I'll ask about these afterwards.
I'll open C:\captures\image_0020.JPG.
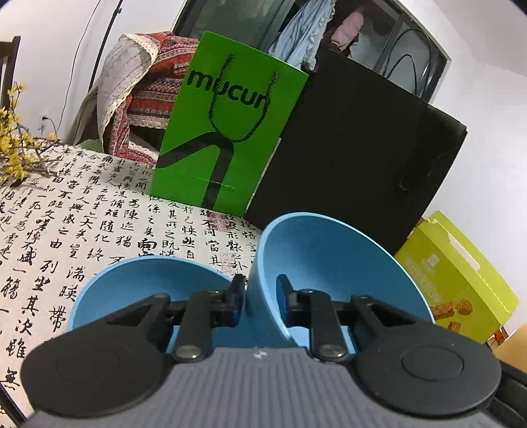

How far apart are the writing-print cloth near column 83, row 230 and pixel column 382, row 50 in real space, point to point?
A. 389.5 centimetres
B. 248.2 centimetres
B
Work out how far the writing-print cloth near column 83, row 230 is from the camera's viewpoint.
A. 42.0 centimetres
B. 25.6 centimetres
B
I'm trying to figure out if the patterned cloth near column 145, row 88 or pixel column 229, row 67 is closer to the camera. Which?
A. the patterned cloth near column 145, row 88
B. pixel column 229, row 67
B
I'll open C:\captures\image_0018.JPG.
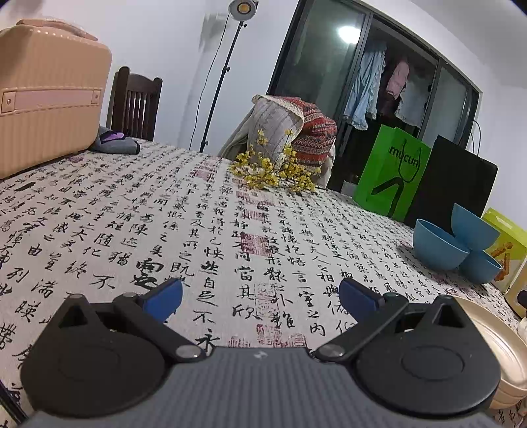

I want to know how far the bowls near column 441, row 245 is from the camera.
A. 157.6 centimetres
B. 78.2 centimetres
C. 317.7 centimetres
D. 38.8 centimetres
D
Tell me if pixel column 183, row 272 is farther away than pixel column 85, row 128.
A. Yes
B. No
B
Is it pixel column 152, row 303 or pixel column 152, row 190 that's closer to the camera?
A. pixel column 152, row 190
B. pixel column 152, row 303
B
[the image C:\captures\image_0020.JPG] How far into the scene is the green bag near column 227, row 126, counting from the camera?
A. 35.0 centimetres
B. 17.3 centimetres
A
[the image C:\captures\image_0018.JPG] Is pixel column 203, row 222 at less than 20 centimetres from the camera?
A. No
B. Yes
A
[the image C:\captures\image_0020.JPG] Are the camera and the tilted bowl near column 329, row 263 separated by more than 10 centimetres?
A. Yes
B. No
A
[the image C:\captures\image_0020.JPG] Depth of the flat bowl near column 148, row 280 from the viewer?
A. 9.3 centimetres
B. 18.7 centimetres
B
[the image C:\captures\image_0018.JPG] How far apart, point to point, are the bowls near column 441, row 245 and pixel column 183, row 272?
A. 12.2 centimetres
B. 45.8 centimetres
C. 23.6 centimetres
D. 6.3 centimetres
B
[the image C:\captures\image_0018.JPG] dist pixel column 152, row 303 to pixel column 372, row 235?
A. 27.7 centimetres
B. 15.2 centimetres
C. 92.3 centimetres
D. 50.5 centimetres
D
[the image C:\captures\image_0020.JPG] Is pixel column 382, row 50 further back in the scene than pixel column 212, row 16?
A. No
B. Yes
B
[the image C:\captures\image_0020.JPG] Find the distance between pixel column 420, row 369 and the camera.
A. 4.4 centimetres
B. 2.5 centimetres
A
